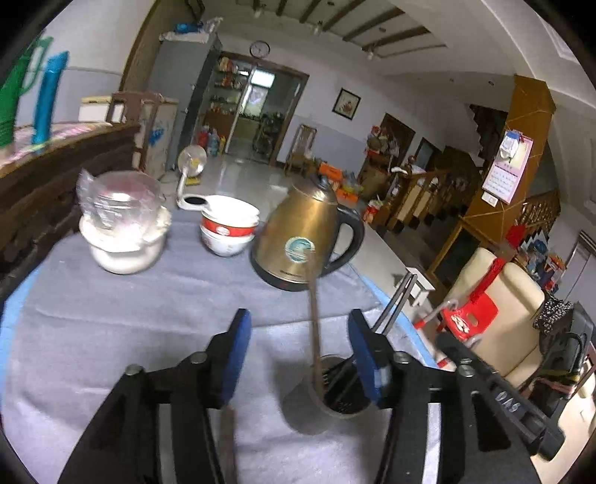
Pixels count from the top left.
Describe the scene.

A wide-angle view shows a home interior with a cloth-covered table in front, holding a kettle, bowls and a cup of utensils. Two black gripper fingers with blue tips reach in from the bottom. Behind the table are a tiled floor, a doorway, a staircase and a cream-colored seat.

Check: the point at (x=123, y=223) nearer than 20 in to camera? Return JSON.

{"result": true}

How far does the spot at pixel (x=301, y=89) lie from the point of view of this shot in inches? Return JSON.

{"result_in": 138}

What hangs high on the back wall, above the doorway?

It is a round clock.

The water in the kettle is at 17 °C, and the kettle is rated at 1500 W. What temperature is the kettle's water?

The water in the kettle is at 17 °C.

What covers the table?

The table is covered with a gray cloth.

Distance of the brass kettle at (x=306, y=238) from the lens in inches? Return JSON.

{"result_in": 17}

